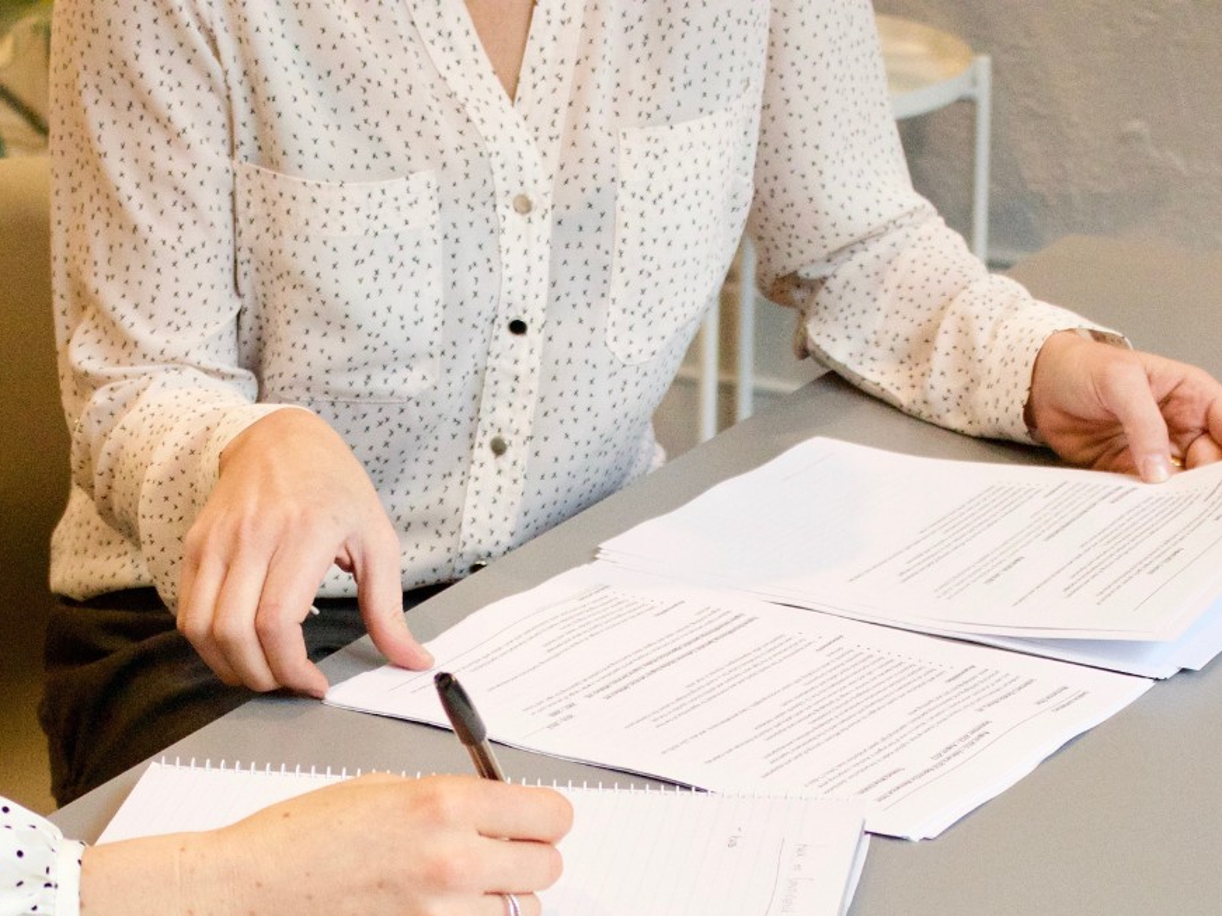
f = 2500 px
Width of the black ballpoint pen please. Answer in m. 0.010 meters.
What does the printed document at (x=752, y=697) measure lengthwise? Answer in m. 0.318 meters.
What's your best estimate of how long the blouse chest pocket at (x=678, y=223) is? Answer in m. 0.158 meters.
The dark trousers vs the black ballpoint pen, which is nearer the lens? The black ballpoint pen.
